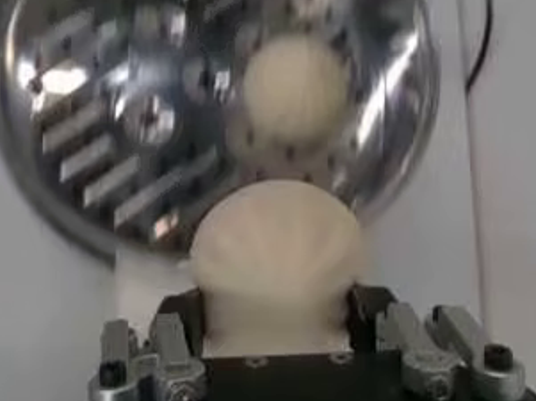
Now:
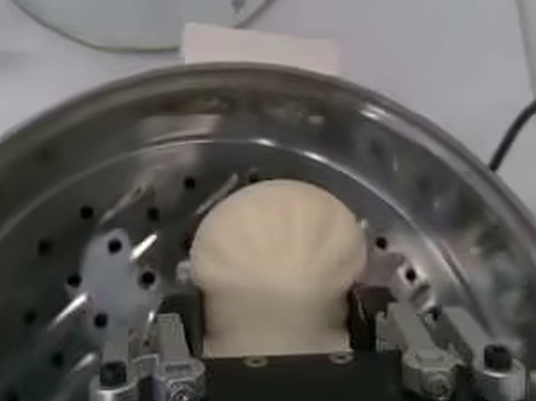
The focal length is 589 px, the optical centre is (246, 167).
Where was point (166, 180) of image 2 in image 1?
out of view
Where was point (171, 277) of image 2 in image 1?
out of view
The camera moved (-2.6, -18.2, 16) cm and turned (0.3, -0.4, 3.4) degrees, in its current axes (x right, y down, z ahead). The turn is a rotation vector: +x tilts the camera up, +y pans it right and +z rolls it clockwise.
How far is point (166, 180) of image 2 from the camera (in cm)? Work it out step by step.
Same point in image 1: out of view, so can't triangulate
Depth by eye ≈ 29.9 cm
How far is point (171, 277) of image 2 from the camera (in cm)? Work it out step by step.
Same point in image 1: out of view, so can't triangulate
Depth by eye ≈ 29.1 cm
